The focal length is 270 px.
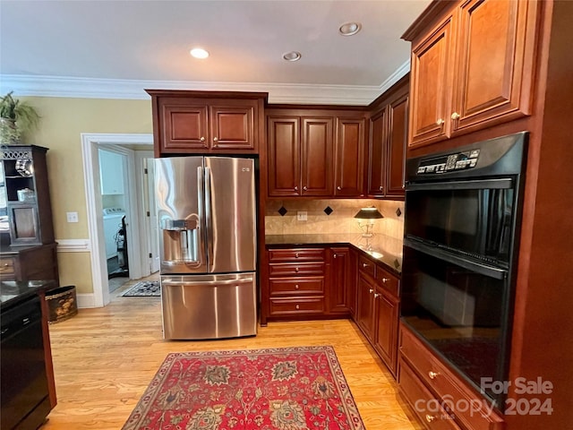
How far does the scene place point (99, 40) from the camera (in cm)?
225

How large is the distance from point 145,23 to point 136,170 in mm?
2898

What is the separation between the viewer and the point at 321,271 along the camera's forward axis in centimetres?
298

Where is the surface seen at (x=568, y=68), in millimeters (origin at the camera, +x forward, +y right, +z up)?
(879, 930, 484)

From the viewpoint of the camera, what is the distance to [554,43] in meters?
0.86

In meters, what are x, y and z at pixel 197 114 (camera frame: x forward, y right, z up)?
(2.62, -0.88, 0.99)

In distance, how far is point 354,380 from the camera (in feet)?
6.97

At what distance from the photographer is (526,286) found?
0.95 m

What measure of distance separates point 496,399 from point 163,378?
2.22 metres

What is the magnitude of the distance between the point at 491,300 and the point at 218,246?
6.98ft

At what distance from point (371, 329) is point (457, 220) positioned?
156 cm

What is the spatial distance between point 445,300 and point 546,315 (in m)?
0.42

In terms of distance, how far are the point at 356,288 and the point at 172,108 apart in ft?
8.56

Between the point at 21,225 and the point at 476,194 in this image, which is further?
the point at 21,225

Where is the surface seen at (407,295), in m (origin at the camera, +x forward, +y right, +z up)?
(1.70, 0.77, -0.51)

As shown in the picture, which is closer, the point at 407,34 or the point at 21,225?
the point at 407,34

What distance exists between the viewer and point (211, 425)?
1725 millimetres

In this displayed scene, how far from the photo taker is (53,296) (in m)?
3.07

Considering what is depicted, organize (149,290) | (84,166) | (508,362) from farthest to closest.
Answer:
(149,290) → (84,166) → (508,362)

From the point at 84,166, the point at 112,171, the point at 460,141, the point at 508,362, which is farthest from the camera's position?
the point at 112,171

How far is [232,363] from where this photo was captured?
92.4 inches

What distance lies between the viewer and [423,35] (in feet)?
4.93

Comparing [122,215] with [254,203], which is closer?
[254,203]
